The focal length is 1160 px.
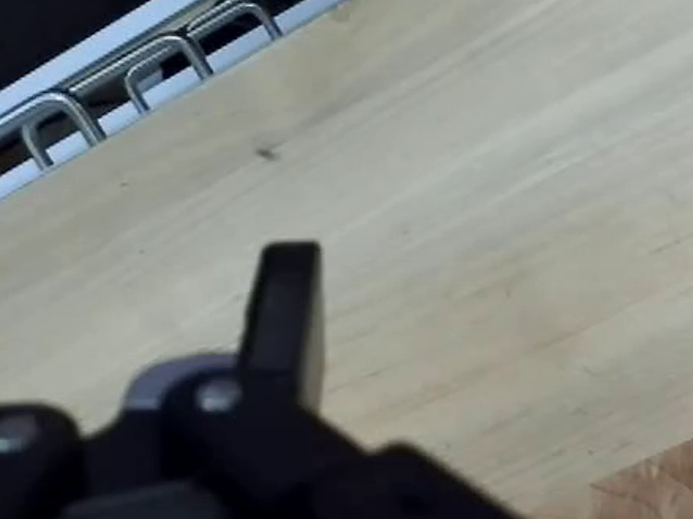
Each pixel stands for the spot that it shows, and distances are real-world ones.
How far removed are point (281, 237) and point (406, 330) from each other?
4.3cm

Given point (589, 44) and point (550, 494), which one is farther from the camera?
point (550, 494)

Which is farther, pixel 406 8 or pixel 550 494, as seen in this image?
pixel 550 494

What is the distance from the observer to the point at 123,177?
0.33 metres

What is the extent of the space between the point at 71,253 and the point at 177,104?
2.16 inches

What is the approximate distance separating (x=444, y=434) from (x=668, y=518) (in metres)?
0.07

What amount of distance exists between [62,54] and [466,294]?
97.1 centimetres

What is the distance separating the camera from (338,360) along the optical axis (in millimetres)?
333

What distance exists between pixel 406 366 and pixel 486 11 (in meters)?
0.10

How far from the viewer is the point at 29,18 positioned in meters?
1.26

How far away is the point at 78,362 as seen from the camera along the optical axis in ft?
1.14

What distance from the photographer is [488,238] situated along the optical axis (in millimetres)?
313

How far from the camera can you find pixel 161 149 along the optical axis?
12.64 inches

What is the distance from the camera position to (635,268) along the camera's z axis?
309 millimetres

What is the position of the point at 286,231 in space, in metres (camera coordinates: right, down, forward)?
(-0.016, -0.008, 0.323)

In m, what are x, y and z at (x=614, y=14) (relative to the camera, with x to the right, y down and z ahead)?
(0.069, -0.062, 0.288)

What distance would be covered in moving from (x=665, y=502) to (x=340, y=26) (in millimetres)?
162

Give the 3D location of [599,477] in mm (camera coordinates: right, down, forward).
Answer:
(72, 62, 331)

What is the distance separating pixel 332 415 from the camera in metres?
0.34

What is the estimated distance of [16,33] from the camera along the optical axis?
1.26 metres
